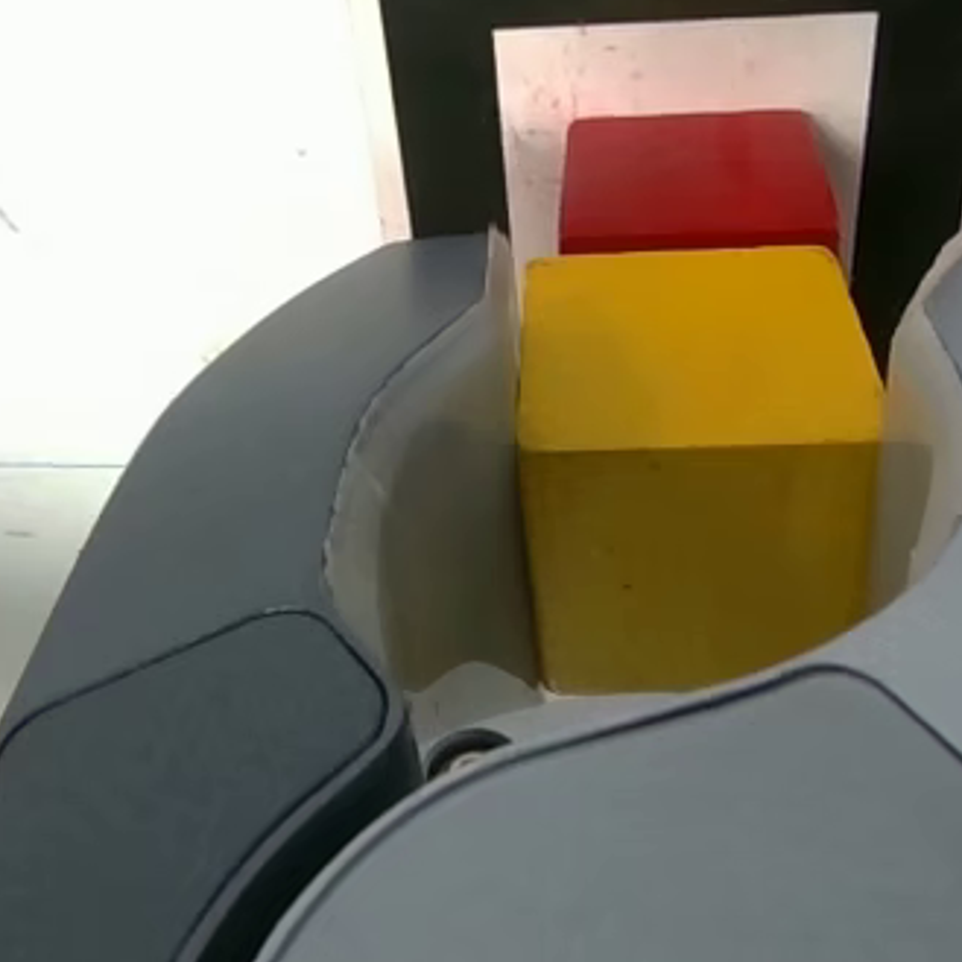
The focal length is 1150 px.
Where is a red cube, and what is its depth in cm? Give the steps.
Pixel: (691, 176)
Endpoints: (565, 182), (828, 182)
Size in pixels = 828 - 565 = 263 px
Physical size ≈ 4.0 cm
Depth = focal length · physical size / size in pixels = 1150 · 4.0 / 263 = 17.5 cm
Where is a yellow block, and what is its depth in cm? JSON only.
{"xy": [700, 387], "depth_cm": 12.3}
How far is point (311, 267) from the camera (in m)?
0.216
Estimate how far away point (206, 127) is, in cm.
20.1
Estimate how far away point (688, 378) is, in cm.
12.4
